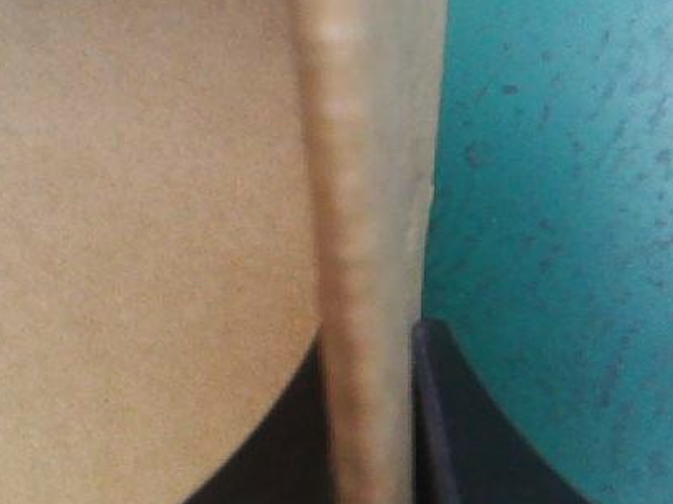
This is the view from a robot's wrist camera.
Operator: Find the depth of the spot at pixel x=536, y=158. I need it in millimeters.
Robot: about 252 mm
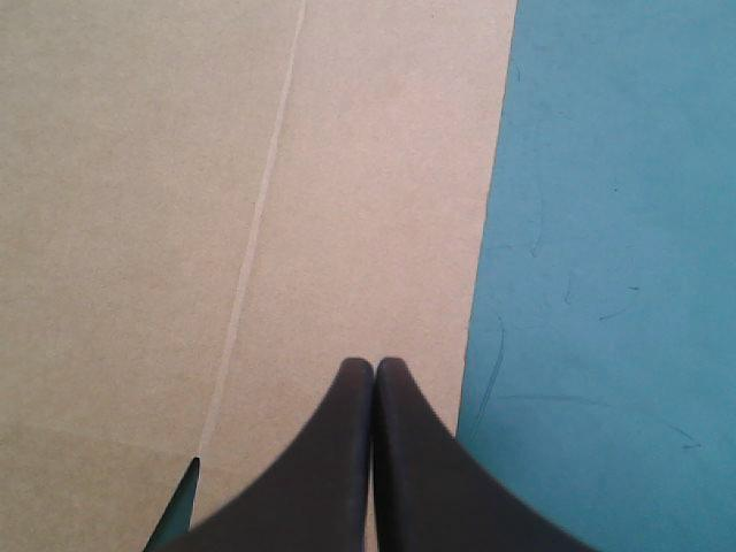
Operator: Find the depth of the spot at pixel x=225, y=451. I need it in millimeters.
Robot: about 235 mm
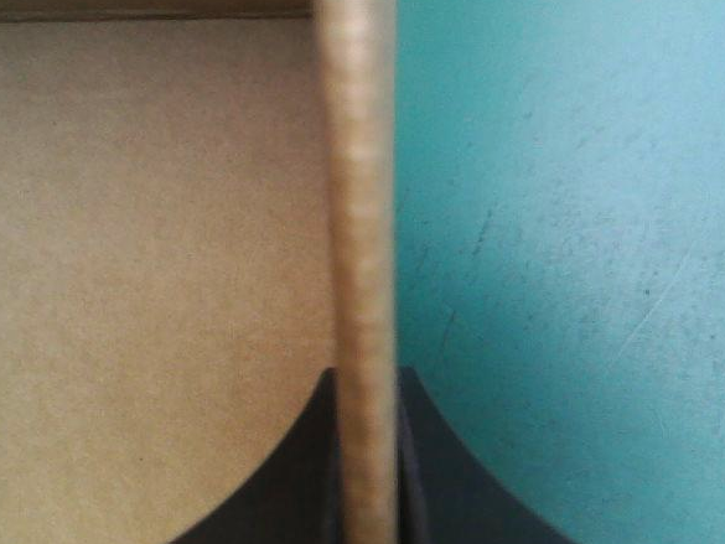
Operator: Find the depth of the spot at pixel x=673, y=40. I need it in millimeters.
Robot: about 293 mm
